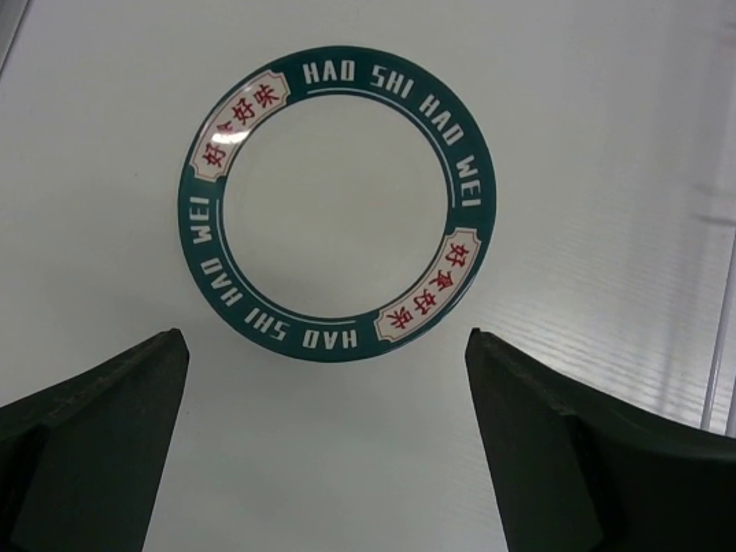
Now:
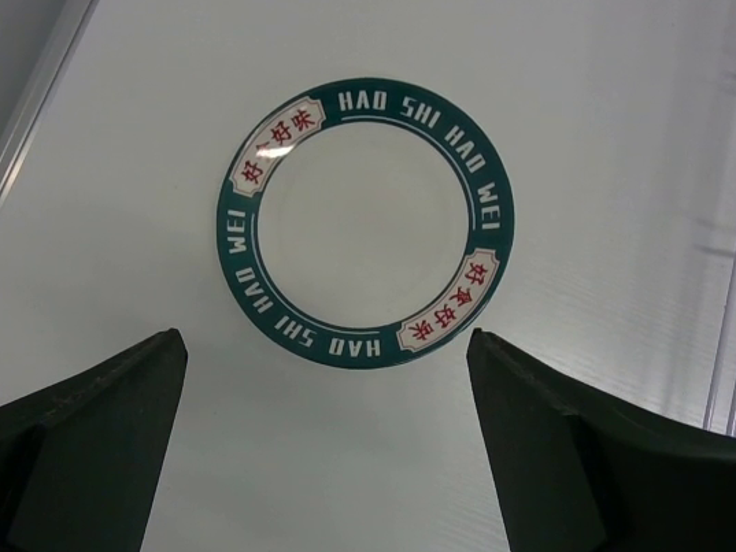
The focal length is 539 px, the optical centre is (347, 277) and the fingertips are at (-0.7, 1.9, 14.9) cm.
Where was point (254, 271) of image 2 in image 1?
[220, 262]
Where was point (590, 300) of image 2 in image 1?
[580, 279]
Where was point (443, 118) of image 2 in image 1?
[416, 87]
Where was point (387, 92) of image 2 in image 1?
[355, 61]
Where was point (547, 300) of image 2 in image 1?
[534, 281]
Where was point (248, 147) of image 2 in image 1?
[208, 127]
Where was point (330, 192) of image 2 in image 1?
[299, 173]
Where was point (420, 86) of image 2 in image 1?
[390, 53]
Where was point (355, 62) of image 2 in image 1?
[320, 29]
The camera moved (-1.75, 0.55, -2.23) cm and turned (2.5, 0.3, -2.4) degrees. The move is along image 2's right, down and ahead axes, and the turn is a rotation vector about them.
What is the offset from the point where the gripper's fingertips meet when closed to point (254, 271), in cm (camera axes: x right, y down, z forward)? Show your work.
Same point in image 1: (220, 262)
Lens distortion: small
With the camera's turn undone = (220, 262) rotated by (-2.5, -0.3, 2.4) degrees = (217, 280)
Disparity in x = 217 - 254 = -37 px
Pixels from centre = 217 - 347 = -130 px
Depth = (focal length * move right - pixels from centre * move ahead) / disparity = (539 * (-1.75) - (-130) * (-2.23)) / (-37) = (-943.25 - 289.9) / (-37) = -1233.15 / (-37) = 33.3 cm
Right of the camera = (x - centre x) * depth / focal length = (254 - 347) * 33.3 / 539 = -5.7 cm
Down from the camera = (y - centre y) * depth / focal length = (271 - 277) * 33.3 / 539 = -0.4 cm
From the fingertips = (right, down, depth) - fingertips = (-5.7, -0.4, 33.3) - (-0.7, 1.9, 14.9) = (-5.0, -2.3, 18.4) cm
Would the fingertips close on that exact spot? no
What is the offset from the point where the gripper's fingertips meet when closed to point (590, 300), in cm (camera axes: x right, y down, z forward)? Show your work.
Same point in image 1: (580, 279)
Lens distortion: small
With the camera's turn undone = (580, 279) rotated by (-2.5, -0.3, 2.4) degrees = (576, 312)
Disparity in x = 576 - 590 = -14 px
Pixels from centre = 576 - 347 = 229 px
Depth = (focal length * move right - pixels from centre * move ahead) / disparity = (539 * (-1.75) - 229 * (-2.23)) / (-14) = (-943.25 - (-510.67)) / (-14) = -432.58 / (-14) = 30.9 cm
Right of the camera = (x - centre x) * depth / focal length = (590 - 347) * 30.9 / 539 = 13.9 cm
Down from the camera = (y - centre y) * depth / focal length = (300 - 277) * 30.9 / 539 = 1.3 cm
From the fingertips = (right, down, depth) - fingertips = (13.9, 1.3, 30.9) - (-0.7, 1.9, 14.9) = (14.6, -0.6, 16.0) cm
Would the fingertips close on that exact spot? no
